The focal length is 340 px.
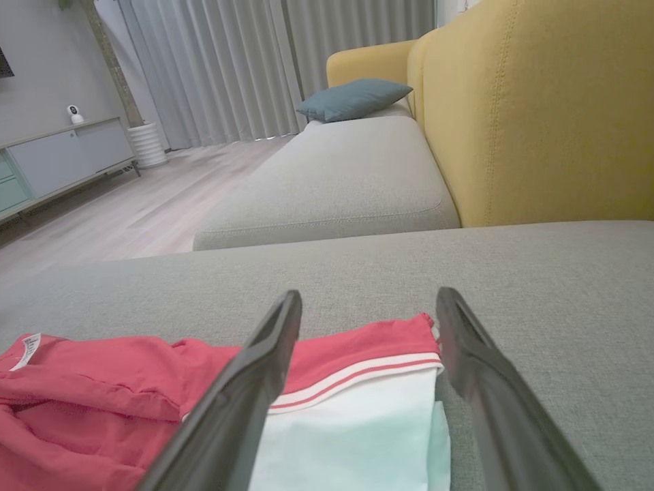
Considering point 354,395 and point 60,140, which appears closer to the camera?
point 354,395

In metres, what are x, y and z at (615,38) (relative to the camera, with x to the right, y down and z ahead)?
(0.369, -0.268, 0.398)

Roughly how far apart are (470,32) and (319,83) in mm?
3331

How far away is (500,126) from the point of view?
0.49 m

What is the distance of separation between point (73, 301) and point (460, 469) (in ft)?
1.61

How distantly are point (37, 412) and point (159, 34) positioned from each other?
169.84 inches

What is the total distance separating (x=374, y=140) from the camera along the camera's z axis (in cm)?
108.5

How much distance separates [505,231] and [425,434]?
33.7cm

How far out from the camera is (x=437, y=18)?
3.00 m

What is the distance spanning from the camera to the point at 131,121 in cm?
333.8

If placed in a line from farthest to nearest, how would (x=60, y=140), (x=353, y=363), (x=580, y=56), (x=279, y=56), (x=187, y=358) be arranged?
1. (x=279, y=56)
2. (x=60, y=140)
3. (x=580, y=56)
4. (x=187, y=358)
5. (x=353, y=363)

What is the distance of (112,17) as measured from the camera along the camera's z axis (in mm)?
3481

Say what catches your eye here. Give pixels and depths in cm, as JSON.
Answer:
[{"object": "low sideboard", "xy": [30, 171], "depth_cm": 223.0}]

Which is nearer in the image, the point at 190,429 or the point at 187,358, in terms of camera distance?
the point at 190,429

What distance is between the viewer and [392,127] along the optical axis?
1.29 metres

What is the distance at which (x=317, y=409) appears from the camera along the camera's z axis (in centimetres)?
19.9

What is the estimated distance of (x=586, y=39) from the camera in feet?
1.34

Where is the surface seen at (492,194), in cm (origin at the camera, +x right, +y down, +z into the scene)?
(27.6, -8.6, 53.9)
